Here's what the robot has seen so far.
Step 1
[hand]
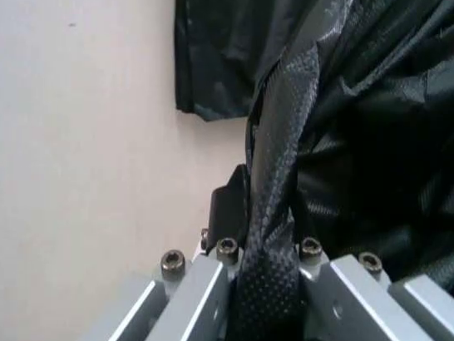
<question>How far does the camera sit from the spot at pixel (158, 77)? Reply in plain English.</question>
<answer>That's 41.8 centimeters.</answer>
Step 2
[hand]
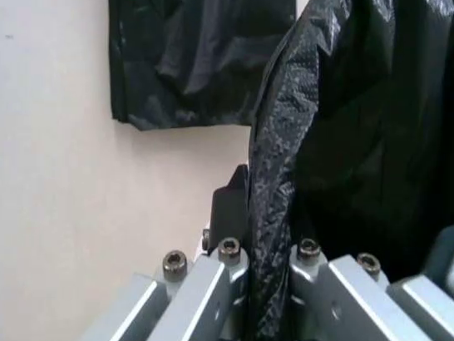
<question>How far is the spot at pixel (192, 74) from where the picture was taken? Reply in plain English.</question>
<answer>Depth: 44.7 centimeters.</answer>
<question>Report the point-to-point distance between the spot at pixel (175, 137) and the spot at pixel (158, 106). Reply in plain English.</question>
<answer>Roughly 6.3 centimeters in a straight line.</answer>
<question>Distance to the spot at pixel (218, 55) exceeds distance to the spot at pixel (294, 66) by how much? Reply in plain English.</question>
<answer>About 33.1 centimeters.</answer>
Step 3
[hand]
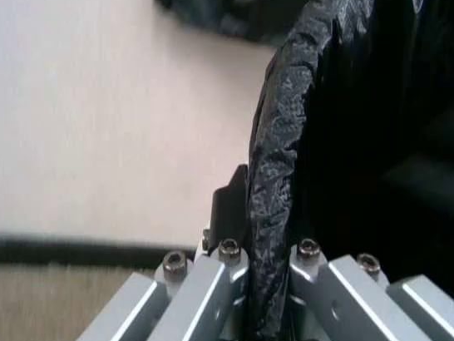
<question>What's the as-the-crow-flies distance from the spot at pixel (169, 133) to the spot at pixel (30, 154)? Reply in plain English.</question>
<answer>Close to 23.3 centimeters.</answer>
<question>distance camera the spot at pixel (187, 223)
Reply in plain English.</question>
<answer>I'd estimate 57.9 centimeters.</answer>
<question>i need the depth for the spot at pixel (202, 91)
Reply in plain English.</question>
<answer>The camera is 49.2 centimeters from the spot at pixel (202, 91).</answer>
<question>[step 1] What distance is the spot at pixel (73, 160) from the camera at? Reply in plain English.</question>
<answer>It's roughly 41.2 centimeters from the lens.</answer>
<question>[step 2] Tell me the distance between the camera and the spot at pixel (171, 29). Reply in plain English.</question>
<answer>It's about 44.5 centimeters away.</answer>
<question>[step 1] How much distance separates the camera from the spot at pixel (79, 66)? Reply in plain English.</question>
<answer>38.7 centimeters.</answer>
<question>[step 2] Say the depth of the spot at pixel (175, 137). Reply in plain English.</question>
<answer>51.0 centimeters, roughly.</answer>
